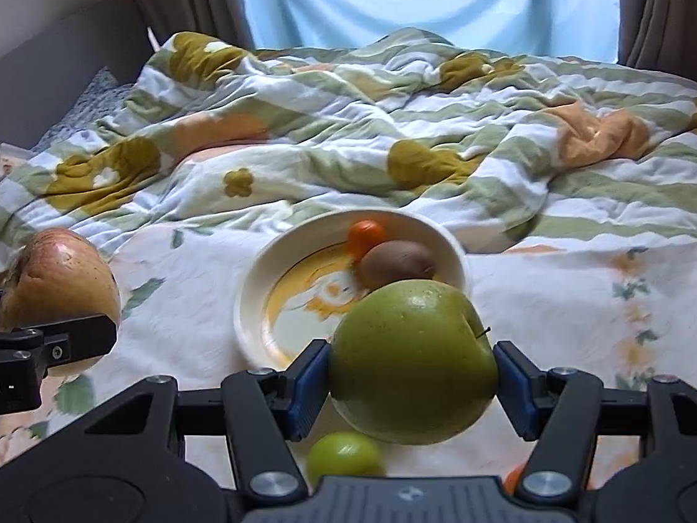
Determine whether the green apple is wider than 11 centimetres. no
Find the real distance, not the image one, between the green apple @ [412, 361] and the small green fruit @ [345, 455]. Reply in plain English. My estimate is 17.0 centimetres.
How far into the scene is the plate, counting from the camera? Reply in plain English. Maybe 39.6 centimetres.
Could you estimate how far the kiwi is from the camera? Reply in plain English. Somewhere near 36.8 centimetres.
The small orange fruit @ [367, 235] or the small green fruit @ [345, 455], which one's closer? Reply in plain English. The small green fruit is the nearer one.
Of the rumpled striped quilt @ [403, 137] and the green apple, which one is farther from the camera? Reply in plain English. The rumpled striped quilt is deeper.
